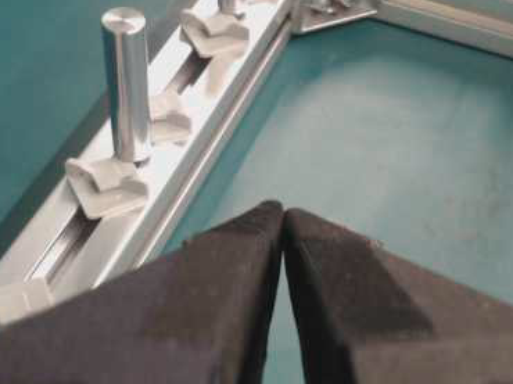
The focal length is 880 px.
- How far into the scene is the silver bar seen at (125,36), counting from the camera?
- It's roughly 24.1 centimetres from the lens.
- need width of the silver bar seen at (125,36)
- Just about 1.2 centimetres.
